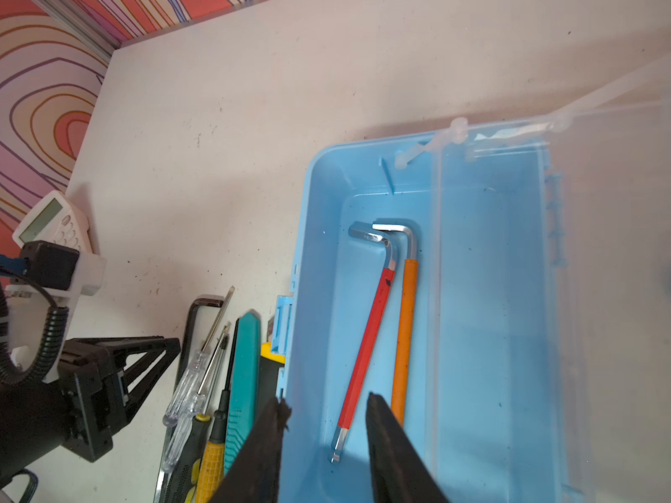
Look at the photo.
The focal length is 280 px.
Along the viewing direction, how far away is the orange hex key at (406, 326)?
A) 393 mm
B) 1132 mm
C) 231 mm
D) 667 mm
Answer: C)
how about the red hex key at (364, 348), is it farther than 200 mm from the camera
A) Yes
B) No
Answer: A)
Pick the farther one: the spot at (601, 47) or the spot at (24, 297).
A) the spot at (24, 297)
B) the spot at (601, 47)
Answer: B)
